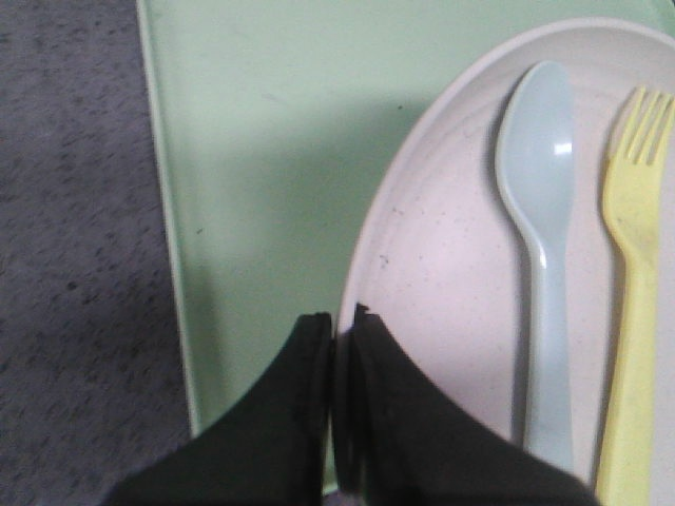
Looking at this photo, what's the depth of pixel column 134, row 390? Use a full sentence. -> Pixel column 134, row 390 sits 21.5 cm from the camera.
Looking at this photo, what's the depth of pixel column 263, row 156? Use a full sentence. -> Pixel column 263, row 156 sits 26.1 cm from the camera.
Looking at this photo, what's the depth of pixel column 343, row 364? Use a full sentence. -> Pixel column 343, row 364 sits 11.2 cm from the camera.
Looking at this photo, what's the depth of pixel column 581, row 330? Use a full sentence. -> Pixel column 581, row 330 sits 18.5 cm from the camera.
Looking at this photo, what's the depth of pixel column 427, row 136? Use a full sentence. -> Pixel column 427, row 136 sits 14.3 cm from the camera.
Looking at this photo, what's the depth of pixel column 324, row 300? Use a full sentence. -> Pixel column 324, row 300 sits 25.2 cm from the camera.
How far does the camera sit from pixel column 631, row 292? Use a full sentence. -> Pixel column 631, row 292 has a depth from the camera of 18.7 cm.
